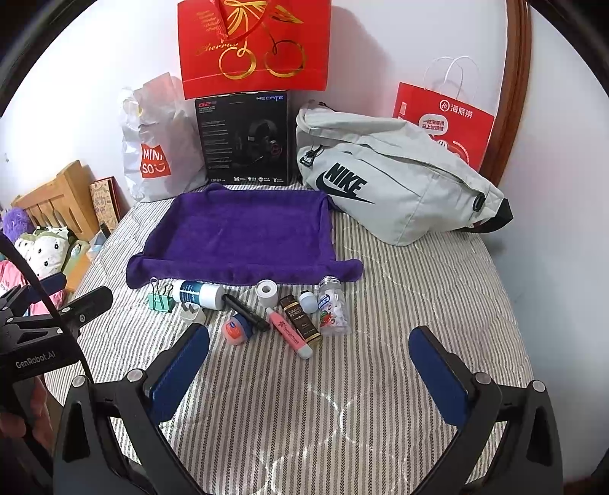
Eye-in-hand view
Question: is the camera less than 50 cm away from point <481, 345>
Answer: Yes

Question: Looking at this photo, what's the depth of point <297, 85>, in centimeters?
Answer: Roughly 36.1 cm

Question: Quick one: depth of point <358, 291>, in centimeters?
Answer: Roughly 34.7 cm

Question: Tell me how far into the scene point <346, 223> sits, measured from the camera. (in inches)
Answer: Roughly 18.0 in

